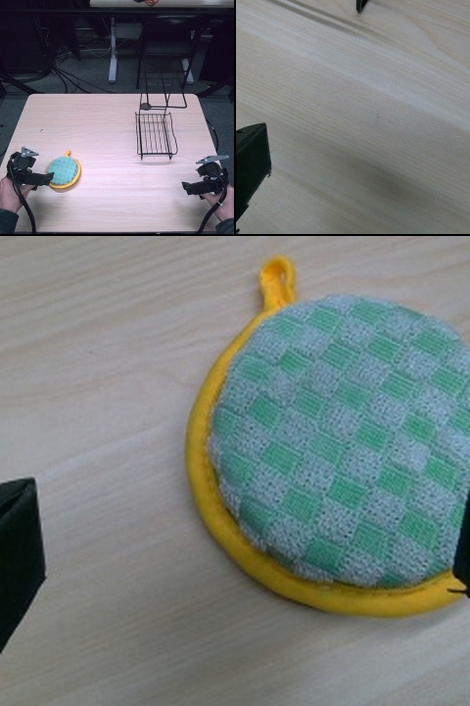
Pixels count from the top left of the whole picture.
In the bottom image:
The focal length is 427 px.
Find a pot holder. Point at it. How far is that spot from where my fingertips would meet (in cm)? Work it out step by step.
Where the fingertips would meet: at (245, 499), depth ~ 11.4 cm
Pot holder: at (361, 450), depth ~ 14.0 cm
Ahead = object depth - fingertip depth = 14.0 - 11.4 = 2.6 cm
Right of the fingertips ~ 4.0 cm
Down from the fingertips ~ -1.4 cm
Distance = sqrt(ahead**2 + right**2 + down**2) = sqrt(2.6**2 + 4.0**2 + (-1.4)**2) = 5.0 cm
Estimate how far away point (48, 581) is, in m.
0.16
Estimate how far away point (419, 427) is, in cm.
14.2
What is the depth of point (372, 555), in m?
0.13
